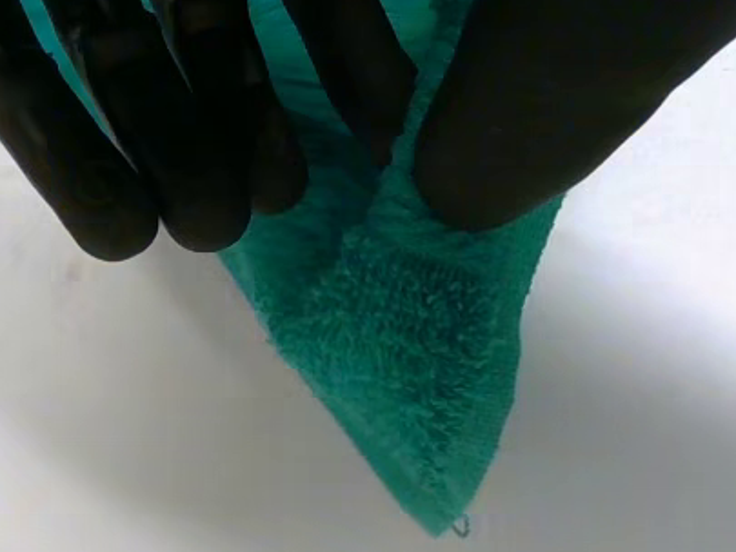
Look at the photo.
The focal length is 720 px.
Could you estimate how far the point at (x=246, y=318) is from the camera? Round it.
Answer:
19 cm
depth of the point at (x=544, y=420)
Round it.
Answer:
18 cm
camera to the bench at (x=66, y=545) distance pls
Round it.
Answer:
18 cm
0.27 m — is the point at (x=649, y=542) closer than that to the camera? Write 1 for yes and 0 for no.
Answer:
1
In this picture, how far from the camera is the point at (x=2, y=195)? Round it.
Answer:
21 cm
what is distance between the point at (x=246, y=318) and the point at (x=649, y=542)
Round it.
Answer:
11 cm
